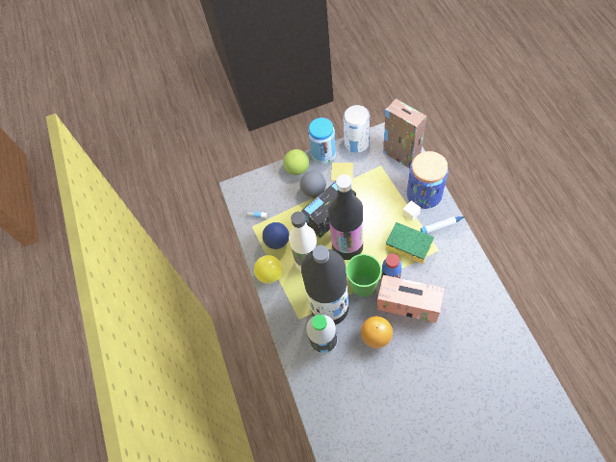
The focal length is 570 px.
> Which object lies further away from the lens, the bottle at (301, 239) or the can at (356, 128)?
The can
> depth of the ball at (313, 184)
1.40 m
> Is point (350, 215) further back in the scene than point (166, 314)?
Nope
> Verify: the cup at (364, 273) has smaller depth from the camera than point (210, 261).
Yep
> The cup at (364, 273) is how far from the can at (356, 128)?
0.36 m
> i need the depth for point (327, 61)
2.47 m
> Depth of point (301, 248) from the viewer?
1.24 m
